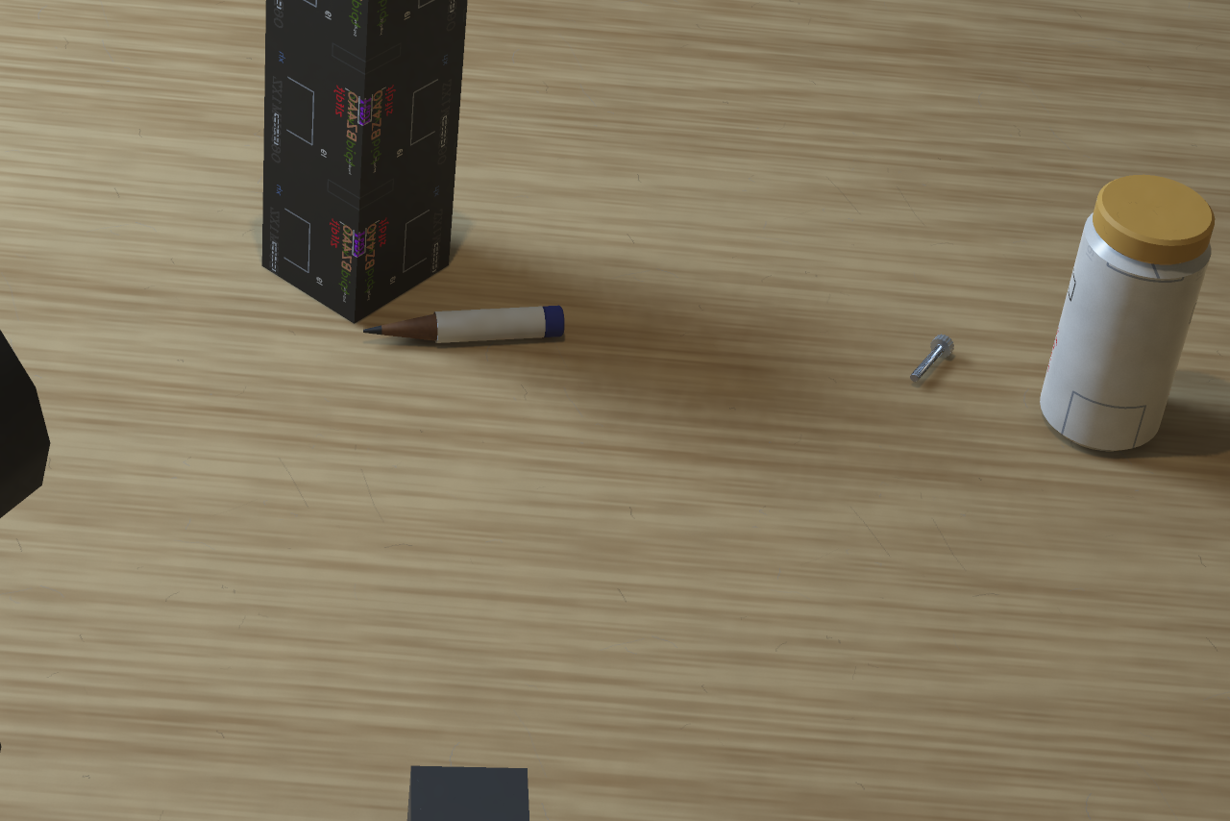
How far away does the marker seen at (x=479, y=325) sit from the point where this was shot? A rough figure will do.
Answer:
1.4 m
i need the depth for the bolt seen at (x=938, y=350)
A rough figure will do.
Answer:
1.4 m
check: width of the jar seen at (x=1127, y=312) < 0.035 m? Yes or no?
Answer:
No
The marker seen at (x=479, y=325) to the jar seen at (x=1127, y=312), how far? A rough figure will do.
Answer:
0.3 m
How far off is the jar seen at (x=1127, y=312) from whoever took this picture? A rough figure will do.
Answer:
1.3 m
